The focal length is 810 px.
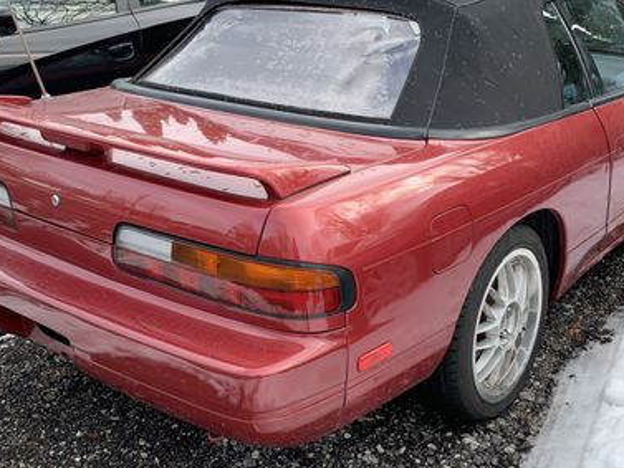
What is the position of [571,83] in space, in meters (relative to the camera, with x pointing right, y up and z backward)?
(1.02, 0.59, -3.16)

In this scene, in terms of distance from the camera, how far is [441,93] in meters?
2.61

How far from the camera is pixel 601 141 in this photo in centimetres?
321

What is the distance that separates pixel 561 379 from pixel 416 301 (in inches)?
48.6

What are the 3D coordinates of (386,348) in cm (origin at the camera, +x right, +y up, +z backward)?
(20, -31, -220)

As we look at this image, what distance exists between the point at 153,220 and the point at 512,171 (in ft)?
3.86

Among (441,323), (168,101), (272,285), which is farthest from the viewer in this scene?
(168,101)

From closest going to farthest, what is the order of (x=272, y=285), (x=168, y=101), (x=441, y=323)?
(x=272, y=285), (x=441, y=323), (x=168, y=101)

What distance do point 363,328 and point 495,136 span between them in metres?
0.92

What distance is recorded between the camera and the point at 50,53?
465cm

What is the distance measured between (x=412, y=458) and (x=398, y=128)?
110cm

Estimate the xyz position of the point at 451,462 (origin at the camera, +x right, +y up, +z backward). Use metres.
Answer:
(0.46, -0.76, -2.70)

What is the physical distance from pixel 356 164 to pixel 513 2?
3.84ft

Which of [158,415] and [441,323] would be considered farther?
[158,415]

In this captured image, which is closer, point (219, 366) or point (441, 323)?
point (219, 366)

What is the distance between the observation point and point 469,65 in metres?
2.71

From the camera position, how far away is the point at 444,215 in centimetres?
232

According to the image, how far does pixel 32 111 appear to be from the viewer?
2.75 meters

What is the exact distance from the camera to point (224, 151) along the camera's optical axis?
92.8 inches

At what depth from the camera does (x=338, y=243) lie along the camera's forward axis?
202 centimetres

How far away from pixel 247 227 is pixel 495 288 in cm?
107

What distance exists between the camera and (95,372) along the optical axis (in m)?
2.34

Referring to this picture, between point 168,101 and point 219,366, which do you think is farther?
point 168,101
